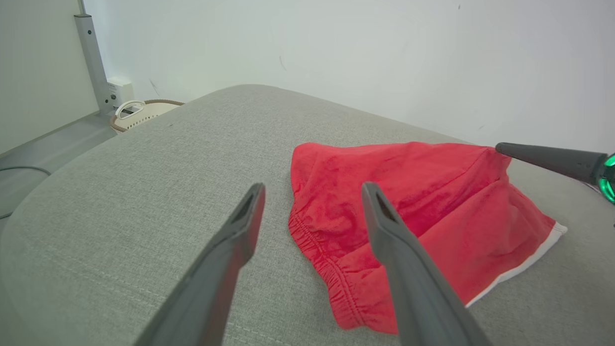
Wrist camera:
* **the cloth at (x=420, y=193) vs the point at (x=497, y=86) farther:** point at (x=497, y=86)
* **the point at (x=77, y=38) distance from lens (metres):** 0.63
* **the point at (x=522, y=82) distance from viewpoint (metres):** 0.52
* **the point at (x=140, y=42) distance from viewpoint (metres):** 0.71
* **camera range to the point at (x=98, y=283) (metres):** 0.18
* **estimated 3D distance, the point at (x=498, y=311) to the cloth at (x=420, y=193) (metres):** 0.11
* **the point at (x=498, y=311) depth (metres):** 0.19
